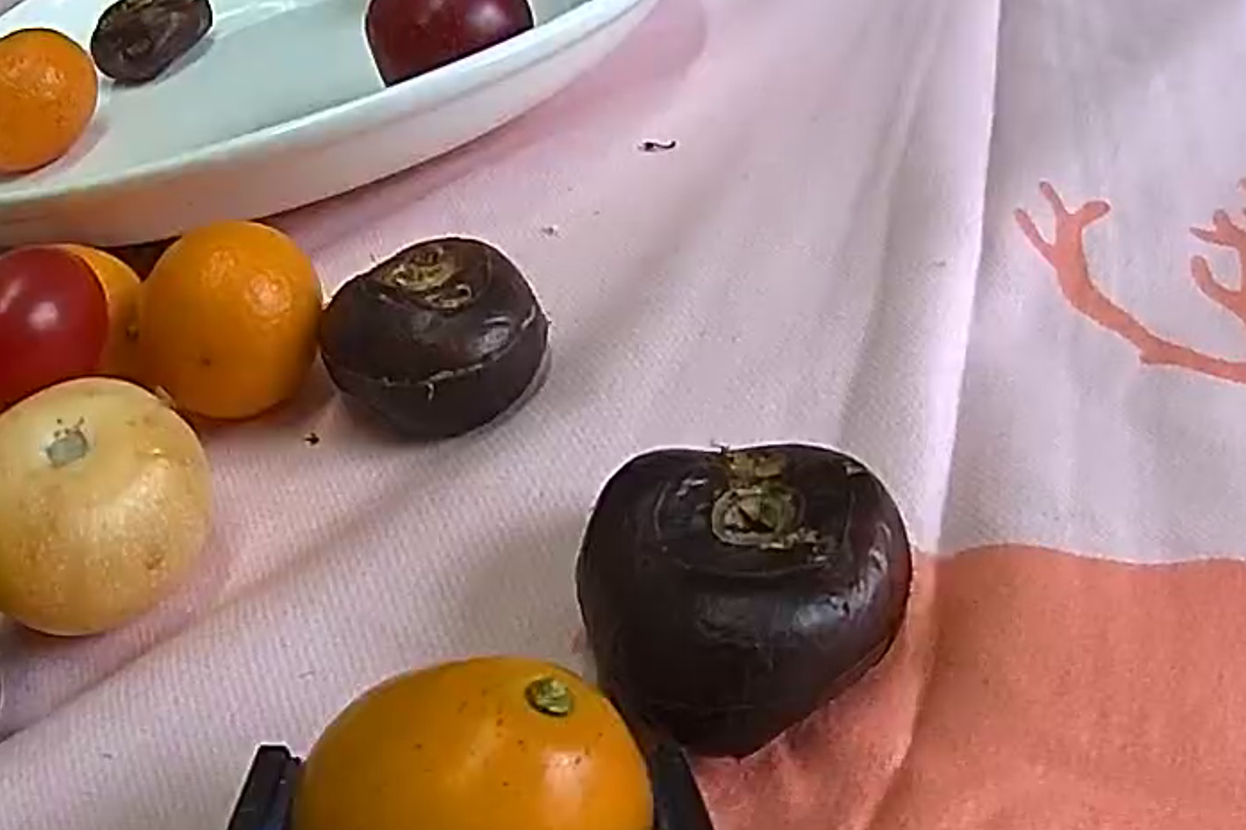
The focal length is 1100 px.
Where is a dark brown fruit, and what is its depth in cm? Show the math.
Location: (748, 588)
Edges: (578, 609), (908, 593)
Size in pixels = √((908 − 578)² + (609 − 593)²) = 330 px
Physical size ≈ 4.2 cm
Depth = focal length × physical size / size in pixels = 1100 × 4.2 / 330 = 14.0 cm
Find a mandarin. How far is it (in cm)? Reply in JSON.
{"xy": [20, 97], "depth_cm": 28.8}
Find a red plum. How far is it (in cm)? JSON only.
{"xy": [448, 20], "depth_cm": 23.5}
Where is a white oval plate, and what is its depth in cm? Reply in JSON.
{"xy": [288, 175], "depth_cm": 22.3}
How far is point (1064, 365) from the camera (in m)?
0.163
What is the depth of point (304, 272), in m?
0.197
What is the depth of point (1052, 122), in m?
0.213
